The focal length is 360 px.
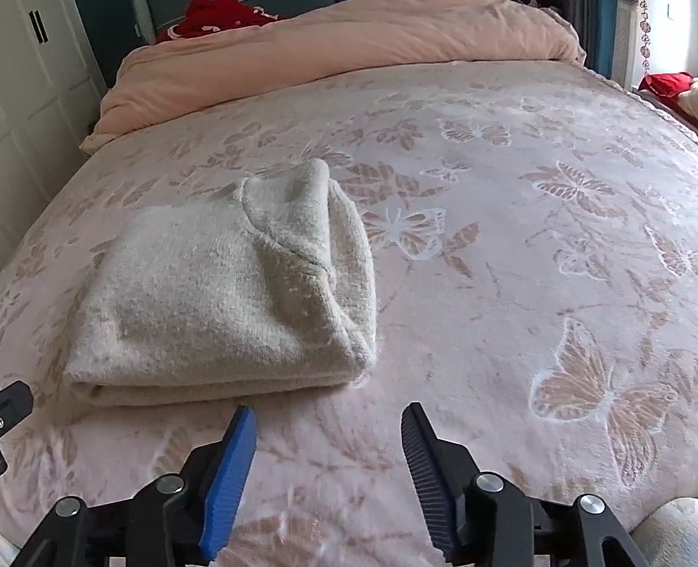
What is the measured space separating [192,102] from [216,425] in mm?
923

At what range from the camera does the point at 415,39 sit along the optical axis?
0.89m

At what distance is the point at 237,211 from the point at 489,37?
1143 mm

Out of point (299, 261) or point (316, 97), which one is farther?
point (316, 97)

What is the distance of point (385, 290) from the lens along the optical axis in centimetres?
28.4

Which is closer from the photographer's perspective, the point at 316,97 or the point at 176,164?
the point at 176,164

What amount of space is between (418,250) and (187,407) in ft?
0.74

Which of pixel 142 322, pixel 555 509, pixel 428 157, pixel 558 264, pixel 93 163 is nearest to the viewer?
pixel 555 509

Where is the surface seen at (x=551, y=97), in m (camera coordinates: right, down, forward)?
(0.468, -0.439, 0.662)

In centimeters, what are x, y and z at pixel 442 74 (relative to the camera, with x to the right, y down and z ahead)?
(24.1, -53.5, 79.2)

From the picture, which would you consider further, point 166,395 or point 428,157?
point 428,157

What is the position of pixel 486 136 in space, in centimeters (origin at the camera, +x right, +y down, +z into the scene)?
(20.6, -22.2, 48.6)

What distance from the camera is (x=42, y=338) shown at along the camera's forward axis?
0.947ft

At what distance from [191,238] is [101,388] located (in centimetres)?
14.7

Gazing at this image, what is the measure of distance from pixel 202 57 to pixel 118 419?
0.97 metres

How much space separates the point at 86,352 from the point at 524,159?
531mm

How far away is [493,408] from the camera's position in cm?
20.4

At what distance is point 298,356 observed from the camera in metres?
0.21

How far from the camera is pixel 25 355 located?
10.73 inches

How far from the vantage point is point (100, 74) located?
4.919 ft

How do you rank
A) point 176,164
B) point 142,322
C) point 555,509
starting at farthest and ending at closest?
1. point 176,164
2. point 142,322
3. point 555,509

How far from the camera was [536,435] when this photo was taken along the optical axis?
18.6cm

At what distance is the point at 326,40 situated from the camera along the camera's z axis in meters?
0.83
